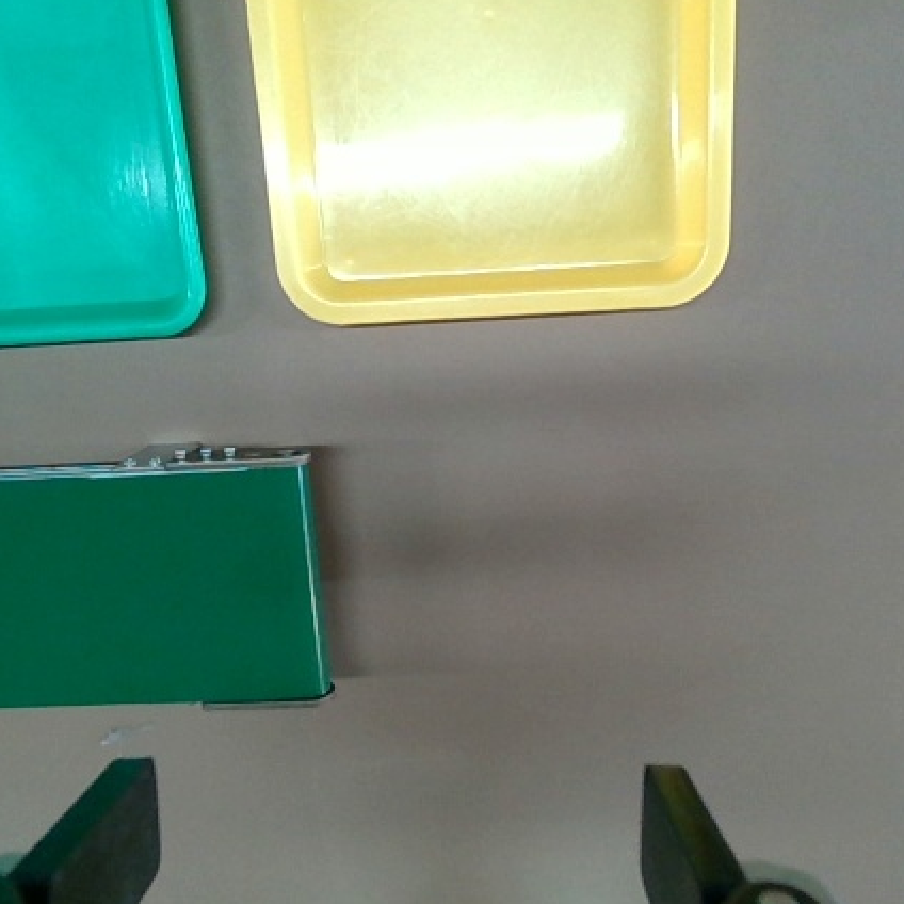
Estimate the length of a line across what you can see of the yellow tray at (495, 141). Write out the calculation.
Physical span ≈ 26.5 cm
Edge pixels: (265, 147), (730, 147)
Span in pixels = 730 - 265 = 465 px
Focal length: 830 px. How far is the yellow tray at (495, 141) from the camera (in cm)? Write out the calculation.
Depth = focal length * physical span / span in pixels = 830 * 26.5 / 465 = 47.3 cm
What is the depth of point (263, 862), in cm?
63.7
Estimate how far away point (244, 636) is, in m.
0.507
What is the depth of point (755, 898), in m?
0.106
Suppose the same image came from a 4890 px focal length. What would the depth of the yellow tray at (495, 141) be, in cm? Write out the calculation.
Depth = focal length * physical span / span in pixels = 4890 * 26.5 / 465 = 278.7 cm
